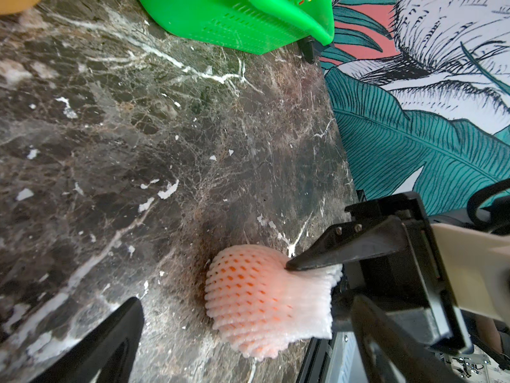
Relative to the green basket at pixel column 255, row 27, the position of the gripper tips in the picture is lower.
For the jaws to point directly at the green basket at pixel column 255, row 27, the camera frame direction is up.
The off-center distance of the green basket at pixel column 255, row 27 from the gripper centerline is 1 centimetre right.
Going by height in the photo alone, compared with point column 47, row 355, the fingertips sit higher.
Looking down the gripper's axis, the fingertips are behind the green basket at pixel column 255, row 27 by 18 centimetres.
